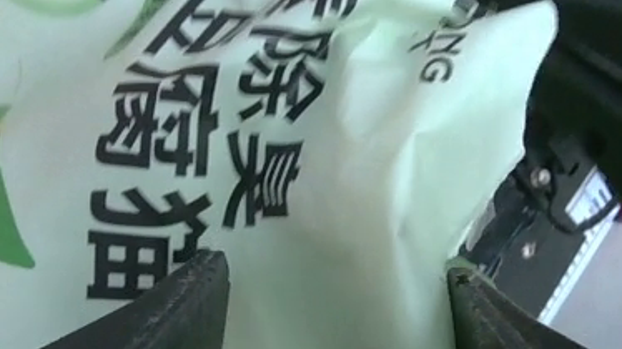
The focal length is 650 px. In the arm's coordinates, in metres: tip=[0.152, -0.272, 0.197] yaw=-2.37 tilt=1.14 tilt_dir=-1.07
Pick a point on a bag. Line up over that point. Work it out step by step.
Bag: at (293, 40)
Spot straight below the gripper: (333, 276)
Error right in the picture ≈ -0.013 m
Error up in the picture ≈ 0.054 m
Picture right, in the arm's axes = (cos(yaw), sin(yaw)) = (cos(-2.37), sin(-2.37)) = (-0.717, -0.697)
Picture up, in the arm's axes = (-sin(yaw), cos(yaw)) = (0.697, -0.717)
Move = error right * picture right + error up * picture up = -0.013 * (-0.717, -0.697) + 0.054 * (0.697, -0.717) = (0.047, -0.030) m
Target = tip + move = (0.152, -0.272) + (0.047, -0.030) = (0.199, -0.302) m
Length of the move = sqrt(0.047^2 + (-0.030)^2) = 0.056 m
Lined up before moving (within 0.02 m)? 0.056 >= 0.02, so no
